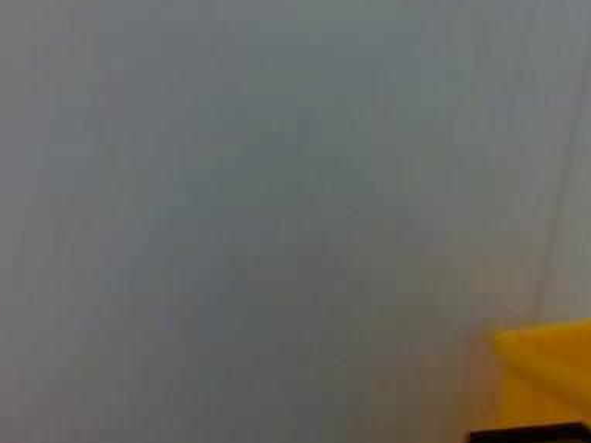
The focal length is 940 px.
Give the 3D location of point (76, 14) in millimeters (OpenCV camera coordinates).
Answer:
(-84, -80, 360)

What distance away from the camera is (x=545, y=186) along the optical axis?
58.3 centimetres

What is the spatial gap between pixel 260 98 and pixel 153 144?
5.7 centimetres

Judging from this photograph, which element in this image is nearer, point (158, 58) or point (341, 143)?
point (158, 58)

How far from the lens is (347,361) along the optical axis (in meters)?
0.510

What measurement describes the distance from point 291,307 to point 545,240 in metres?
0.207

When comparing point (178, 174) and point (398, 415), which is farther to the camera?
point (398, 415)

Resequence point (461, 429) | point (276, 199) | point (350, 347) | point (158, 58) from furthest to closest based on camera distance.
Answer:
1. point (461, 429)
2. point (350, 347)
3. point (276, 199)
4. point (158, 58)

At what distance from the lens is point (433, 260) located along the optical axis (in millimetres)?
532

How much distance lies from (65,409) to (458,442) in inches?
11.09

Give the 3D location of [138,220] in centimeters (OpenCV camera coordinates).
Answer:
(-6.7, 0.0, 40.4)

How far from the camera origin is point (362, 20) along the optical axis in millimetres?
447

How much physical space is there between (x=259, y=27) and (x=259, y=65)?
0.017m

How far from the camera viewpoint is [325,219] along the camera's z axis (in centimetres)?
47.0

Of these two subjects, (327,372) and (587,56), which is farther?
(587,56)

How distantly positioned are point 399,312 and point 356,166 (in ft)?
0.323

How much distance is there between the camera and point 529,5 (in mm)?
523

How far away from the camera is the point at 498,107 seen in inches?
20.89

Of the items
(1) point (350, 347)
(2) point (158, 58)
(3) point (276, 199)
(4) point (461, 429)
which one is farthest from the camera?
(4) point (461, 429)

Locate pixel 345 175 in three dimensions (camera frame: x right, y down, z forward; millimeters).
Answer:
(25, -23, 469)

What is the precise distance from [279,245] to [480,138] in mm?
145

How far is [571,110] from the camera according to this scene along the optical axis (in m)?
0.579

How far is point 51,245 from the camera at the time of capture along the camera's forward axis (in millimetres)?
383
